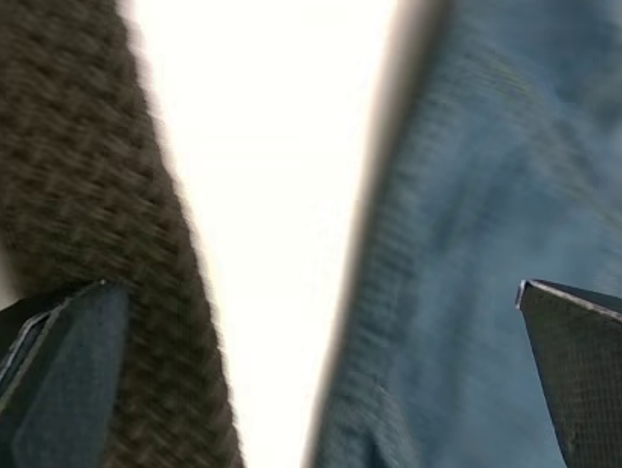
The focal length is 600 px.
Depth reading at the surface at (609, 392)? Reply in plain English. It's roughly 76 mm from the lens.
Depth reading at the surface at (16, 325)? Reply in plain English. It's roughly 72 mm from the lens.
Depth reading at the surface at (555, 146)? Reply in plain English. It's roughly 204 mm from the lens.
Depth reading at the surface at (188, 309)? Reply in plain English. It's roughly 100 mm from the lens.
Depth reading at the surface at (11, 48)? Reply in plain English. It's roughly 84 mm from the lens.
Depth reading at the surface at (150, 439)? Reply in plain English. It's roughly 99 mm from the lens.
